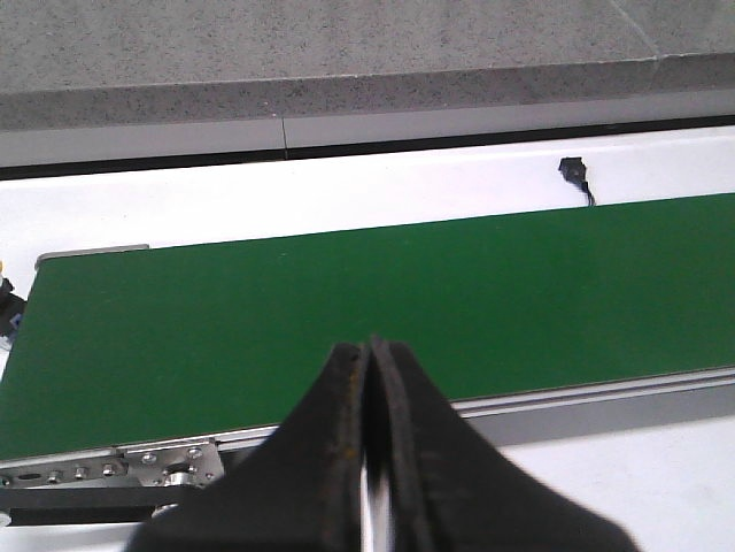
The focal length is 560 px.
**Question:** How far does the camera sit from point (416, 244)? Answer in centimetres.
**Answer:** 41.6 cm

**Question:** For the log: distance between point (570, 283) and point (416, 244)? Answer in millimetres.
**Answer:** 111 mm

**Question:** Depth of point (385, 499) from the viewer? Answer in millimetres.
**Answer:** 99 mm

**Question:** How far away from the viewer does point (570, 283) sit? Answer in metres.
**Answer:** 0.392 m

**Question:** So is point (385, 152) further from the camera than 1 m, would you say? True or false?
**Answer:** false

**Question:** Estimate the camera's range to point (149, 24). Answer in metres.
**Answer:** 0.586 m

